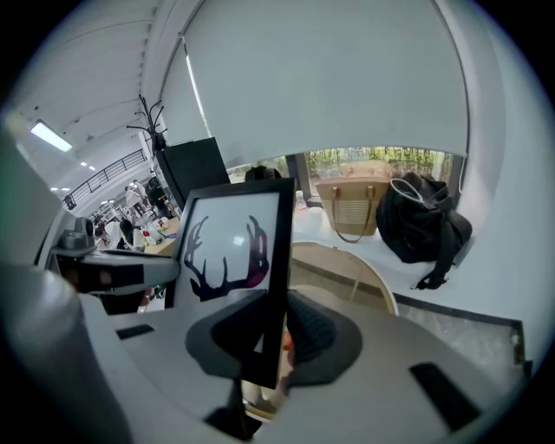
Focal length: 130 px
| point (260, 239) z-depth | 125 millimetres |
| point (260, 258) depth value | 120 millimetres |
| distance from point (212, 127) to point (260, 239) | 1333 millimetres |
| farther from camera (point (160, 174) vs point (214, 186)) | point (160, 174) |
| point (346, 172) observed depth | 849 millimetres |
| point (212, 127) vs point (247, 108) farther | point (212, 127) |
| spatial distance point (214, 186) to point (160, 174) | 777 millimetres |
